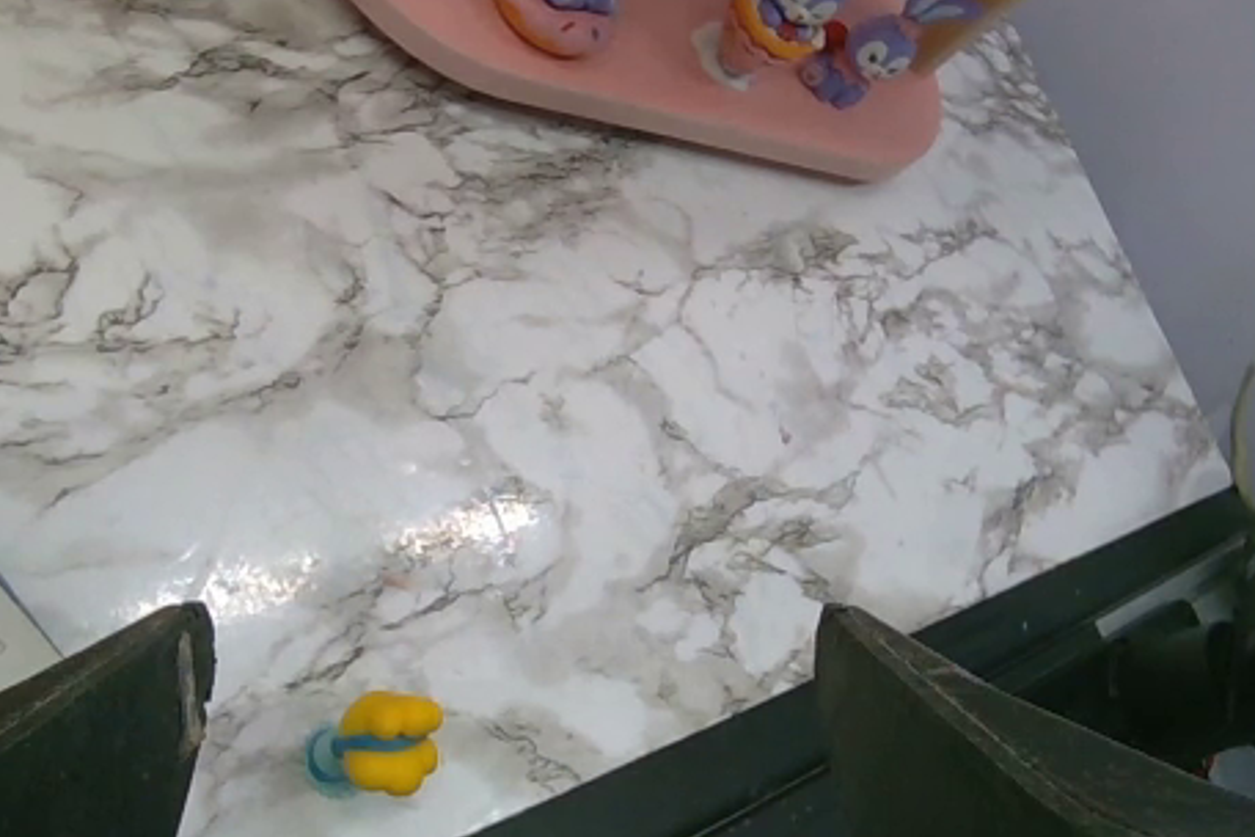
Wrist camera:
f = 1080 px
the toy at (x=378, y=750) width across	1.1 inches
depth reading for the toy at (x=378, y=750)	12.3 inches
